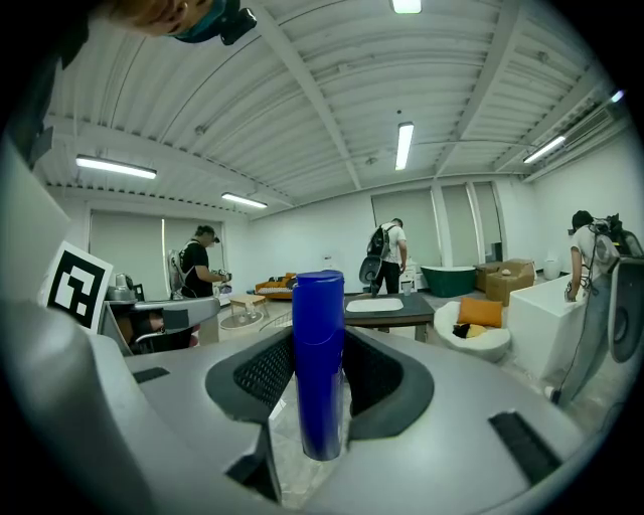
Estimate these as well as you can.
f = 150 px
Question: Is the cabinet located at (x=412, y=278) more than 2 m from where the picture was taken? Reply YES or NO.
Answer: YES

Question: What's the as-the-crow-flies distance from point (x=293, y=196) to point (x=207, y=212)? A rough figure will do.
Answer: Approx. 2.5 m

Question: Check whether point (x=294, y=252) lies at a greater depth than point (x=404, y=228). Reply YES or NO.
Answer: YES

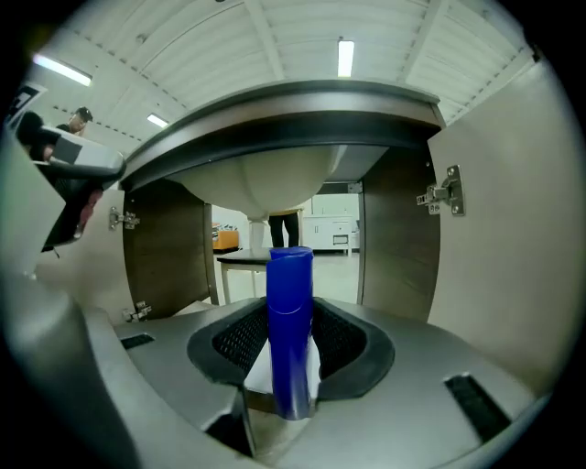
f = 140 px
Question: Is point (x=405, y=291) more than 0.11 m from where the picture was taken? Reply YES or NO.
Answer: YES

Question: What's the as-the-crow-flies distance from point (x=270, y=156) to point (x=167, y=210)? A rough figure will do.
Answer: Approx. 0.5 m

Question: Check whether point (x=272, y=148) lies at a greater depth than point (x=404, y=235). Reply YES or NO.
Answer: NO

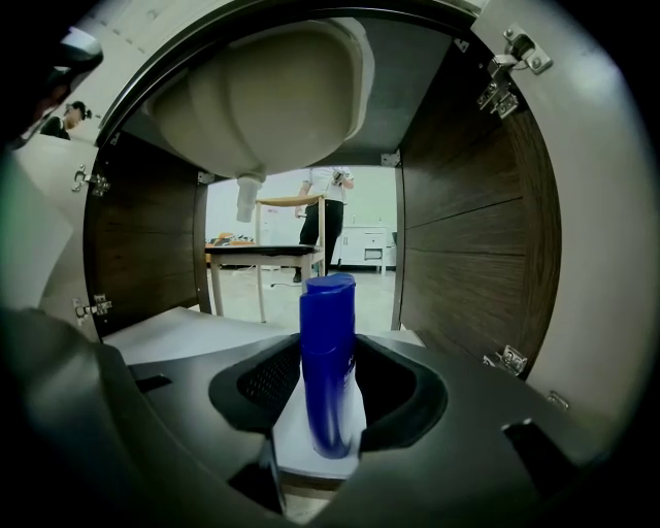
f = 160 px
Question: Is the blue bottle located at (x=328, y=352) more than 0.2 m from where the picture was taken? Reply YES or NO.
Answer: NO

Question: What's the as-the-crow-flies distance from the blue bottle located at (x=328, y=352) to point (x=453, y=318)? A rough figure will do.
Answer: Approx. 0.2 m

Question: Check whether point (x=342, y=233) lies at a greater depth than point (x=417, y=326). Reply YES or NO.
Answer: YES

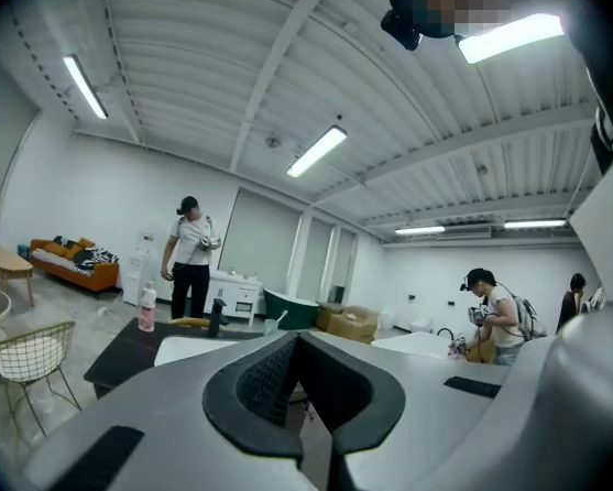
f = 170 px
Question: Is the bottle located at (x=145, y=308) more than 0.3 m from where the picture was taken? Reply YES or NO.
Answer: YES

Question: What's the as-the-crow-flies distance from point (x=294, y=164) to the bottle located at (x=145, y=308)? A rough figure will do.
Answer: Approx. 2.3 m

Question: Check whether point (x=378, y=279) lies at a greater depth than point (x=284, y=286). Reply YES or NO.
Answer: YES

